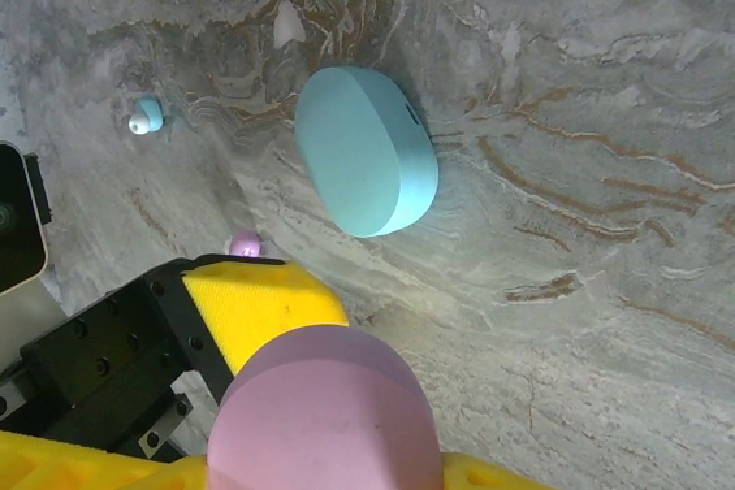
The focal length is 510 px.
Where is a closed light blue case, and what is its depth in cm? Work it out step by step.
Position in the image: (364, 148)
Endpoints: (328, 68), (403, 228)
Span in the image = √((403 - 328)² + (228 - 68)²) = 177 px
True span ≈ 5.8 cm
Depth = focal length · true span / span in the image = 510 · 5.8 / 177 = 16.7 cm
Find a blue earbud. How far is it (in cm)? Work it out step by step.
Position in the image: (145, 113)
Endpoints: (140, 98), (149, 133)
Span in the image = √((149 - 140)² + (133 - 98)²) = 36 px
True span ≈ 2.2 cm
Depth = focal length · true span / span in the image = 510 · 2.2 / 36 = 31.2 cm
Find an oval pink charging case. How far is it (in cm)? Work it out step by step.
Position in the image: (325, 480)
Endpoints: (208, 464), (441, 464)
Span in the image = 441 - 208 = 233 px
True span ≈ 3.8 cm
Depth = focal length · true span / span in the image = 510 · 3.8 / 233 = 8.3 cm
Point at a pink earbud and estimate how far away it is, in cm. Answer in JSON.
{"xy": [245, 243], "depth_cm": 25.8}
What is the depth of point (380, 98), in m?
0.158
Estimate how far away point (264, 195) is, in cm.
25.2
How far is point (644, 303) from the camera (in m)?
0.132
